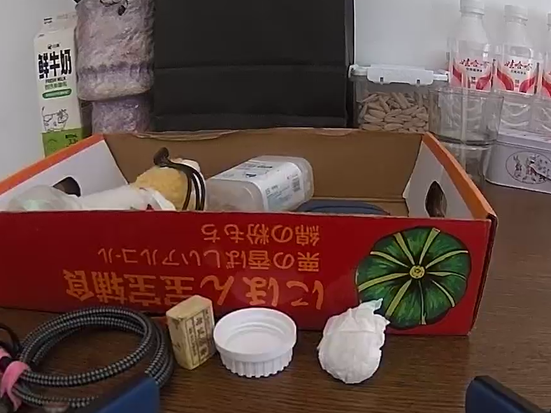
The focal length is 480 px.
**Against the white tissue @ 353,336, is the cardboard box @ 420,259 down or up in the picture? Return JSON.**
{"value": "up"}

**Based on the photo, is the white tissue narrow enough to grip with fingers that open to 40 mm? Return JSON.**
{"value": true}

